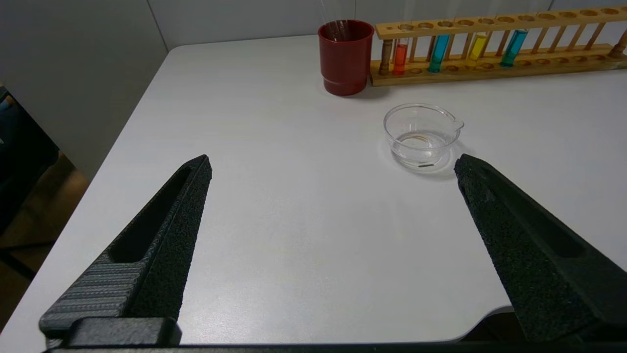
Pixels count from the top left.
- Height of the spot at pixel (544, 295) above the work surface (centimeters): 20.1
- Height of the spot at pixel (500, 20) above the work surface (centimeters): 7.4
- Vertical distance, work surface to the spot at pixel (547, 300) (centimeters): 20.1
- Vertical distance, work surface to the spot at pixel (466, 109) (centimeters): 0.0
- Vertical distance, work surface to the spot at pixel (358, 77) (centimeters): 2.8
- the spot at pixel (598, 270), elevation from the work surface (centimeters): 20.8
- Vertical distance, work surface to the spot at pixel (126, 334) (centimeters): 21.7
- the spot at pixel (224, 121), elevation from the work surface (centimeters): 0.0
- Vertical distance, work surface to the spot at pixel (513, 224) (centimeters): 20.1
